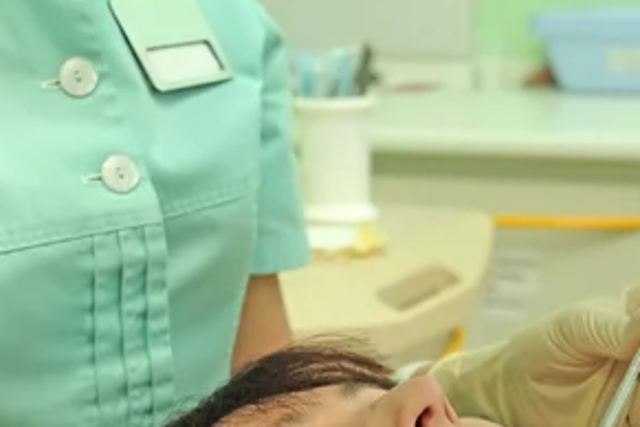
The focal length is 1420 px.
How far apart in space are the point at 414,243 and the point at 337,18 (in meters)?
1.25

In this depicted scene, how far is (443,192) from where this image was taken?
2.24m

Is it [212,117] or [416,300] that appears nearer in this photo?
[212,117]

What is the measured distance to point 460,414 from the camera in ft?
3.96

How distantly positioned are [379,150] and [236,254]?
1.17m

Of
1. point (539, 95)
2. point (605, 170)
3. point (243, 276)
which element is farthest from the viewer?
point (539, 95)

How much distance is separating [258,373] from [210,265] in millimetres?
102

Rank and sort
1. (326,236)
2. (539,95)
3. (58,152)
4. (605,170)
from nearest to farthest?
(58,152), (326,236), (605,170), (539,95)

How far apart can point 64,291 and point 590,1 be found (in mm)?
2048

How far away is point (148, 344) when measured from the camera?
1015mm

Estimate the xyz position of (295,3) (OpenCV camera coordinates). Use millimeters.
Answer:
(-50, -431, 2946)

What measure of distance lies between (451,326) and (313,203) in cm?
35

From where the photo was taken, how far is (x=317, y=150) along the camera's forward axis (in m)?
1.82

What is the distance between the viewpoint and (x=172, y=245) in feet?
3.42

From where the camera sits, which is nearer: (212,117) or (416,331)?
(212,117)

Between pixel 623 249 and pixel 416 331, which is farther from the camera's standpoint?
pixel 623 249

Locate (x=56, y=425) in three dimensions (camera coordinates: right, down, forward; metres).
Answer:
(-0.18, 0.15, 0.97)

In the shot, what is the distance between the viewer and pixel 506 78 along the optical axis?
286 centimetres

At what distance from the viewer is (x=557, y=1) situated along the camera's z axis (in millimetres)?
2837

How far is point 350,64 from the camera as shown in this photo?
74.4 inches

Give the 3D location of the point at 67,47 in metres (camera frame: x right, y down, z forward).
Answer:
(-0.18, -0.12, 1.01)

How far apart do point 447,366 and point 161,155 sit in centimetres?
35

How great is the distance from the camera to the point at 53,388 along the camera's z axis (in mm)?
963
